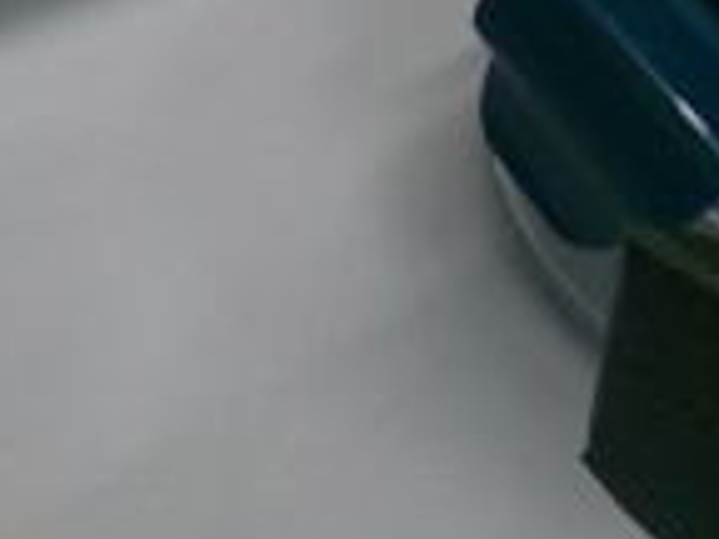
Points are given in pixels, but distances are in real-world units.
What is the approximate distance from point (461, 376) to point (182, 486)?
0.188 ft

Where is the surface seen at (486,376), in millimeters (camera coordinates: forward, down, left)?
(206, 20, -22)

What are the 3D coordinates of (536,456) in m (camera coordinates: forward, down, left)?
(0.198, 0.033, -0.030)

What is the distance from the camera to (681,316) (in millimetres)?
101

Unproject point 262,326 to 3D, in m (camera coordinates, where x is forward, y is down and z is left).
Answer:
(0.199, 0.011, 0.018)

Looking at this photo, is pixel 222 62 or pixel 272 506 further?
pixel 222 62

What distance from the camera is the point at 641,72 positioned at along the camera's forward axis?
0.545ft

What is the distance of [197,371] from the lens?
18.9cm

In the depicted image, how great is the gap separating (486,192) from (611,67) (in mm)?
68

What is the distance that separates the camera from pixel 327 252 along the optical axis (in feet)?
0.699

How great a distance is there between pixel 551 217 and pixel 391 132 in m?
0.053

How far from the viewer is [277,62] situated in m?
0.241

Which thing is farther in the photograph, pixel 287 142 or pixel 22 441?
pixel 287 142

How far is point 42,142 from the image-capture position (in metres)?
0.210

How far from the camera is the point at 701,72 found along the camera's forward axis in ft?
0.549

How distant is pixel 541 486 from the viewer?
19.5cm

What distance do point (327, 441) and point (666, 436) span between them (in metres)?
0.092

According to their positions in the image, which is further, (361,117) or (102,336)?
(361,117)

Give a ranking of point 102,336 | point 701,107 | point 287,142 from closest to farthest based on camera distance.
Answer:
point 701,107, point 102,336, point 287,142

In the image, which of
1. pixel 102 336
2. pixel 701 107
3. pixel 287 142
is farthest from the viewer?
pixel 287 142

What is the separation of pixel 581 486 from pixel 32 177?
0.116 metres

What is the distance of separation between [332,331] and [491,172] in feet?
0.190

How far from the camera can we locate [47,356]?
182 mm
